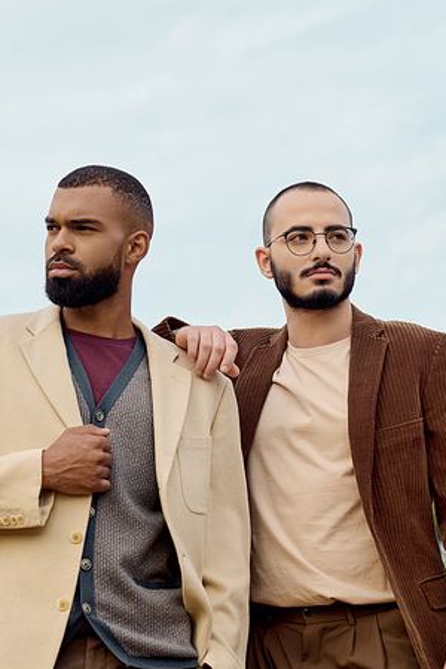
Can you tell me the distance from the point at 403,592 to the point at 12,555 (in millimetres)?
1295

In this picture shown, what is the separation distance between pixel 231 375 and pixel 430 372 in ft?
2.29

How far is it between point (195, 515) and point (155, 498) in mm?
135

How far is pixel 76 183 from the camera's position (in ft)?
11.5

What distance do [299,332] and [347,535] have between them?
0.82 m

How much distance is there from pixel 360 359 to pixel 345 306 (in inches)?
11.8

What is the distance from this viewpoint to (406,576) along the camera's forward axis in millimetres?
3546

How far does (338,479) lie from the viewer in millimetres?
3701

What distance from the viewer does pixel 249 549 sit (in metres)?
3.46

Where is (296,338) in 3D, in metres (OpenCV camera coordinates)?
(0.28, 0.01, 4.09)

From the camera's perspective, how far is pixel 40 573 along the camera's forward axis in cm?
299

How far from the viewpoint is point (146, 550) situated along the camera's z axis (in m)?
3.16

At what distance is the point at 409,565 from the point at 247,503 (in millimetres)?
573

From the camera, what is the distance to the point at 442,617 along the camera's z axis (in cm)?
357

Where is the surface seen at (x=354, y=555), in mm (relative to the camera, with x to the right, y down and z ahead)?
(443, 743, 3625)

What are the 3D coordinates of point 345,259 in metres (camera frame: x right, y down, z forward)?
(0.45, -0.27, 3.97)

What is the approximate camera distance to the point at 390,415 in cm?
375

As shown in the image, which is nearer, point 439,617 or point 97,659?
point 97,659

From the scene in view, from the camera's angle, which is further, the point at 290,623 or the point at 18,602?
the point at 290,623

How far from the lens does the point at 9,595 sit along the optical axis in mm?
2968

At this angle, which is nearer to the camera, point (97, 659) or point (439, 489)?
point (97, 659)
